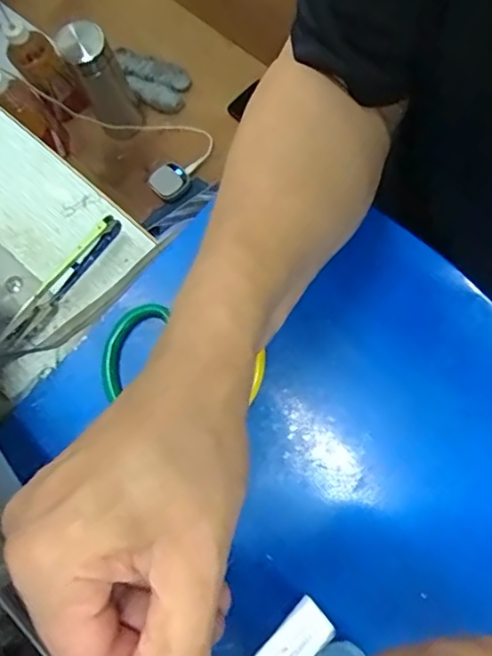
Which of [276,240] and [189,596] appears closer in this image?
[189,596]

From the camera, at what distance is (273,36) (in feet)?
2.41

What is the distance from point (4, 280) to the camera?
427 mm

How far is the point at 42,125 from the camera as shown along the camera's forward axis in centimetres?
82.9

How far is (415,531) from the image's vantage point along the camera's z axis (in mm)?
379

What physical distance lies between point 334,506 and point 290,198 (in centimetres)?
22.2

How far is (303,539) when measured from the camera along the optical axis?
0.38m

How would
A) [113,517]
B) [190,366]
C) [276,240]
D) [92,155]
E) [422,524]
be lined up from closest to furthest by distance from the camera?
1. [113,517]
2. [190,366]
3. [276,240]
4. [422,524]
5. [92,155]

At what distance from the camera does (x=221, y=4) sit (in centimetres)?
66.8

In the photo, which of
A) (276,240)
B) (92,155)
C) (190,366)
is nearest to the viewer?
(190,366)

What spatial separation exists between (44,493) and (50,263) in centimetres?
27.8

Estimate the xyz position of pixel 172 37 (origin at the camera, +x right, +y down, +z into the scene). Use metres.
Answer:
(-0.131, -0.513, 0.928)

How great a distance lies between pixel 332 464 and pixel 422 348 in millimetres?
106

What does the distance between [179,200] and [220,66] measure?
27.1 cm

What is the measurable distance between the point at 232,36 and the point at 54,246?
0.43 metres

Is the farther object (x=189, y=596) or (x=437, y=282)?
(x=437, y=282)

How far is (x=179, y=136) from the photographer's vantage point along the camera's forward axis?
923mm

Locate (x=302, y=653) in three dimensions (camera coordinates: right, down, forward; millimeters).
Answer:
(20, 114, 205)

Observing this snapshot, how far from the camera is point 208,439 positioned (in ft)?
0.66

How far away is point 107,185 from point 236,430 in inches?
29.07

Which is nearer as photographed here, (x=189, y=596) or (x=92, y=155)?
(x=189, y=596)

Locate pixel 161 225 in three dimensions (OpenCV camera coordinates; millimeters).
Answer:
(-131, -161, 851)

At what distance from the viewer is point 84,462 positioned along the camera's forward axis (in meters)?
0.20
